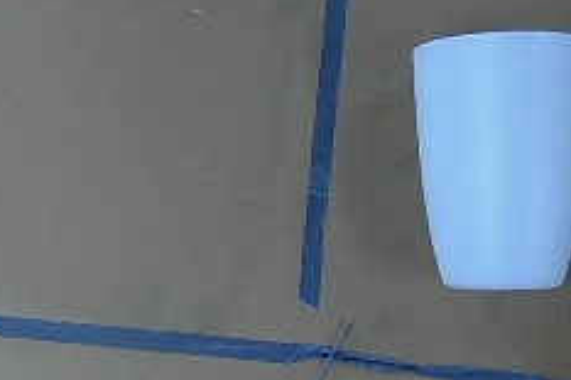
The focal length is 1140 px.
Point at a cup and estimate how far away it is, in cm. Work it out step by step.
Pixel: (498, 96)
Opposite edges: (502, 33), (502, 288)
Size in pixels = 288 - 33 = 255 px
True size ~ 10.6 cm
Distance from the camera = focal length * true size / size in pixels = 1140 * 10.6 / 255 = 47.4 cm
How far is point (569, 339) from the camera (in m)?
0.539
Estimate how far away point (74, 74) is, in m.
0.540
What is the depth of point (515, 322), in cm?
53.9
